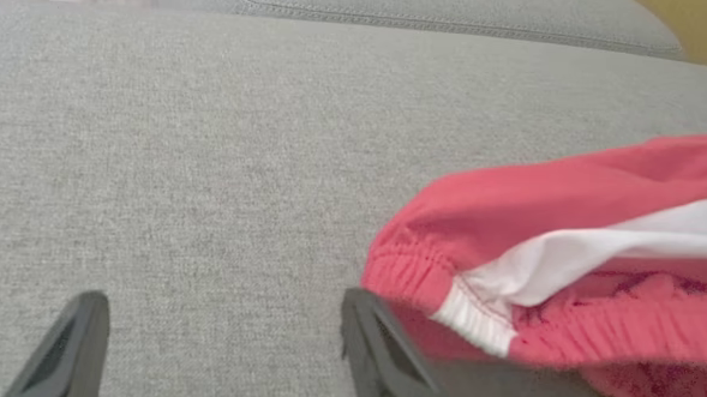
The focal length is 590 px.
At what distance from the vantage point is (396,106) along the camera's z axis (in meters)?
0.29

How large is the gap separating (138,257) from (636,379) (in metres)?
0.14

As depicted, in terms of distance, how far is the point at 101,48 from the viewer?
28.2 centimetres

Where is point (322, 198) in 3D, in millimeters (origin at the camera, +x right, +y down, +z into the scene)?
(-11, 0, 215)

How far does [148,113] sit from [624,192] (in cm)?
16.9

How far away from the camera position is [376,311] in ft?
0.33

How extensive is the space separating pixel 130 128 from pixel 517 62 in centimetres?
25.0

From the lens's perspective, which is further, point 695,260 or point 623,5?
point 623,5

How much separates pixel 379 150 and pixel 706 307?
0.426 ft

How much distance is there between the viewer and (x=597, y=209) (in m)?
0.17

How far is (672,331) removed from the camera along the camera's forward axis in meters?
0.15

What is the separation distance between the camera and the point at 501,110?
0.31 metres

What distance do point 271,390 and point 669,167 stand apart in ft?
0.55

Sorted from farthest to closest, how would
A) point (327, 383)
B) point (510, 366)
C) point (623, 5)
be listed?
point (623, 5) → point (510, 366) → point (327, 383)

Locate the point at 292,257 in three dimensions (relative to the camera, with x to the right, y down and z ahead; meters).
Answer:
(-0.019, 0.019, 0.186)

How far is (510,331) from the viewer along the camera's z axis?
14.8cm

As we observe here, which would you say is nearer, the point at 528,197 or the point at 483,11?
the point at 528,197

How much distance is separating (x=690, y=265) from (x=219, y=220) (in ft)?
0.42

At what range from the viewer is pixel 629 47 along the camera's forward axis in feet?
2.34

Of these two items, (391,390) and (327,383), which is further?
(327,383)

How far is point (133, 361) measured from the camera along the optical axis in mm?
141

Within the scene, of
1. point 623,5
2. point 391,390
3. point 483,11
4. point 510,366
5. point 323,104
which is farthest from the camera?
point 623,5

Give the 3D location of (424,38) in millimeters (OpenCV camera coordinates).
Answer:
(43, -100, 403)
